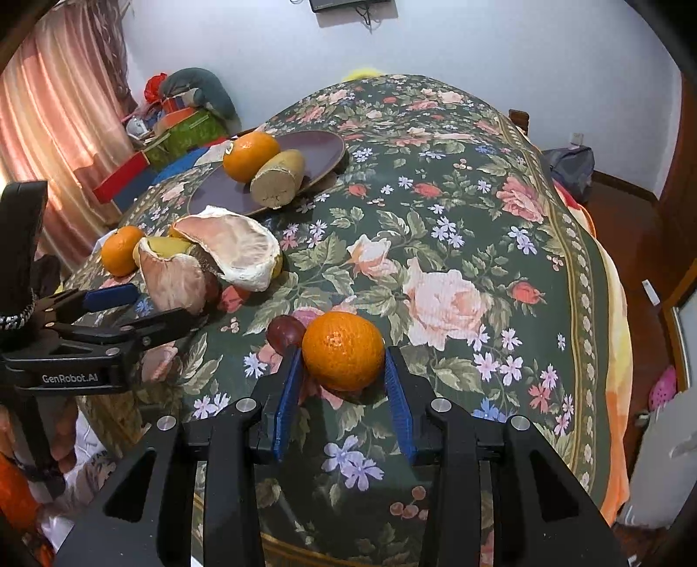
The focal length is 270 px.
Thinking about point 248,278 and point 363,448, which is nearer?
point 363,448

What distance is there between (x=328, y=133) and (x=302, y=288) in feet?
0.77

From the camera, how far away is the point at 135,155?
2.735ft

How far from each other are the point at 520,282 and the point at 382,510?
153mm

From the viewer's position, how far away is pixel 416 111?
41.8 centimetres

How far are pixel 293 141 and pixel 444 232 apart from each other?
9.70 inches

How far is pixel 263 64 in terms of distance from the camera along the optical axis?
1117 millimetres

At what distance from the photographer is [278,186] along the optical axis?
0.18m

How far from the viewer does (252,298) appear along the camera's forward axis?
0.17 metres

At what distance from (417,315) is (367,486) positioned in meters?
0.09

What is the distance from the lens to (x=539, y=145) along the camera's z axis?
3.496ft

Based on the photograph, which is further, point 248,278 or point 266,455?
point 248,278

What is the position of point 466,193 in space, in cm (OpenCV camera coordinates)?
(11.1, -8.4, 20.9)

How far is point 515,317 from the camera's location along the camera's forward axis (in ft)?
0.44

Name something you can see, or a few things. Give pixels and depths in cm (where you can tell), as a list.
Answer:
- pink curtain (57, 131)
- small orange (120, 251): 21.5 cm
- dark floral cloth (458, 218): 18.7 cm
- dark purple plate (323, 148): 27.7 cm
- dark red fruit (285, 333): 13.0 cm

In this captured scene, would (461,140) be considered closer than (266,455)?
No

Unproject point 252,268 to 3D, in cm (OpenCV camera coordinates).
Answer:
(-5.2, -1.2, 15.3)

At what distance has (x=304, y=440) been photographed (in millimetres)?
107
